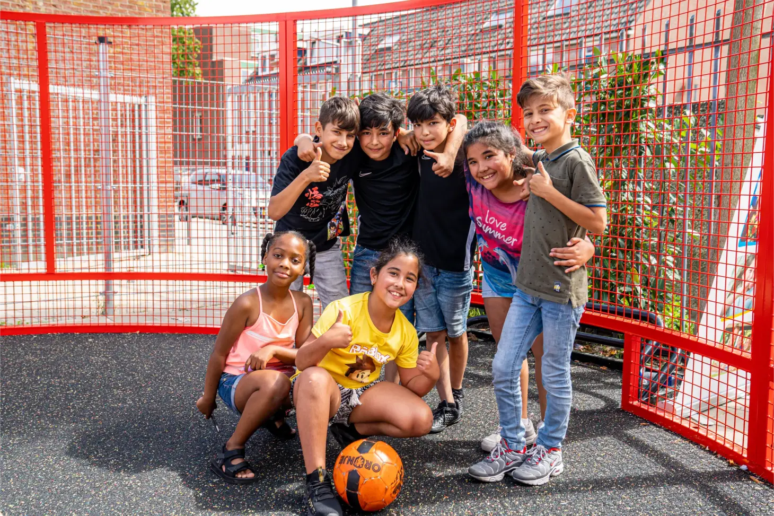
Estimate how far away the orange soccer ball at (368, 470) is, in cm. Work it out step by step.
Endpoints: (368, 438), (368, 511)
Actual size ≈ 30.7 cm
Size in pixels = 511 − 438 = 73 px
Focal length ≈ 590 px
Distance from the camera = focal length × actual size ÷ size in pixels = 590 × 30.7 ÷ 73 = 248.1 cm
